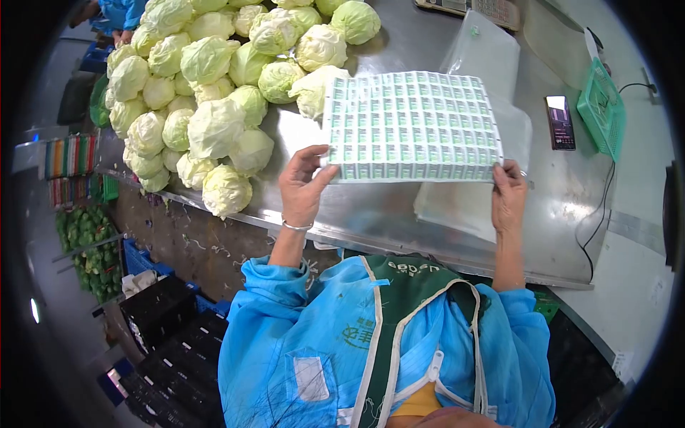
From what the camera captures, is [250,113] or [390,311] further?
[250,113]

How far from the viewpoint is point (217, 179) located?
458mm

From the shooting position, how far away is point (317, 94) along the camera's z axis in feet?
1.241

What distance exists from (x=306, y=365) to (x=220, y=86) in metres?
0.597

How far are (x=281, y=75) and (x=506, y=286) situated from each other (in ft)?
1.973

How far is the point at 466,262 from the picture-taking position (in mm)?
487

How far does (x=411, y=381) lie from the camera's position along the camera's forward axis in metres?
0.151

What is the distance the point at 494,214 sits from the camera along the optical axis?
0.307 meters

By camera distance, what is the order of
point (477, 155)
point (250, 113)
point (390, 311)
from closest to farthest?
point (390, 311) → point (477, 155) → point (250, 113)

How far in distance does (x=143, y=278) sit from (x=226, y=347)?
6.664 ft

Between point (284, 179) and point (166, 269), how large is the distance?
6.912 ft

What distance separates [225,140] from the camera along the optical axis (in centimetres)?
37.2

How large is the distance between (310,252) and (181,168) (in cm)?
106.6

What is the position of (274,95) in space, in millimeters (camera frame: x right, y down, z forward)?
(-157, -269, 421)

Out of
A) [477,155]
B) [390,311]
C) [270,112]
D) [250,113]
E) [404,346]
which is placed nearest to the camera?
[404,346]

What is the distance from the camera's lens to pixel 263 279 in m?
0.304

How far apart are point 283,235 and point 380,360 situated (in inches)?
8.83

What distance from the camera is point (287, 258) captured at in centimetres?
33.3

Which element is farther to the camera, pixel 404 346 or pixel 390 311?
pixel 390 311

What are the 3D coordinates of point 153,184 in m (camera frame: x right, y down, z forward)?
(-0.645, -0.107, 0.523)

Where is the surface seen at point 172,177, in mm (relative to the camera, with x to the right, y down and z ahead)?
(-650, -146, 634)

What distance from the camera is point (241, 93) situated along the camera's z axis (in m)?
0.418
